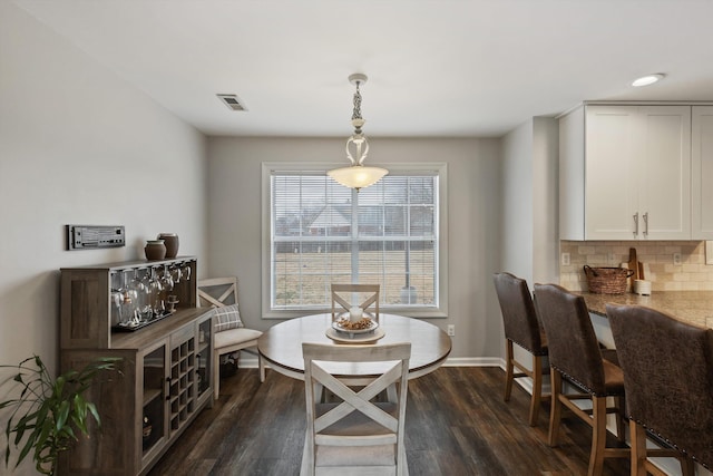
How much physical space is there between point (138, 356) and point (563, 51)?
9.53ft

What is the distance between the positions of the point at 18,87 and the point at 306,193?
246 cm

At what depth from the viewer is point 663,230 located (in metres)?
2.84

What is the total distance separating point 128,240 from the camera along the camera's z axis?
2473mm

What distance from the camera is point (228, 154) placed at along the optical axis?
3.79m

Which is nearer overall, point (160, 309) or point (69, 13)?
point (69, 13)

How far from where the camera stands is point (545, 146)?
3.19 meters

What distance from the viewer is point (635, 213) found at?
284 cm

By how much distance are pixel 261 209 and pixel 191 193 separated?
0.70 m

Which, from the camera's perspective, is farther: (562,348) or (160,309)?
(160,309)

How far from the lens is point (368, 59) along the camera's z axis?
2098 mm

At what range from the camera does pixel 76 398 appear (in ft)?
4.91

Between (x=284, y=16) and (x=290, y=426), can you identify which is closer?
(x=284, y=16)

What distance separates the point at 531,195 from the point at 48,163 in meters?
3.45

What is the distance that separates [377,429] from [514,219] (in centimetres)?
260

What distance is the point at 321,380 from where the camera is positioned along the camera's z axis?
4.71 ft

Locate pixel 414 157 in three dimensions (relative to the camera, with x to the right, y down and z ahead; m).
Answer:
(0.64, -0.87, 3.83)

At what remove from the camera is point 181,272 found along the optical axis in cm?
282

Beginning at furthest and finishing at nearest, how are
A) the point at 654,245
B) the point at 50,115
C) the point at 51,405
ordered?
the point at 654,245 > the point at 50,115 > the point at 51,405

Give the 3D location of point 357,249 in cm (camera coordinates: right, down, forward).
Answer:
(1, 12, 389)

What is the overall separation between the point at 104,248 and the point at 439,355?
2.14 meters

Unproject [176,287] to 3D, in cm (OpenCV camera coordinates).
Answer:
(-149, 41, 291)

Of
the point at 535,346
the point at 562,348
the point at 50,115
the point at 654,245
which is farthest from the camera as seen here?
the point at 654,245
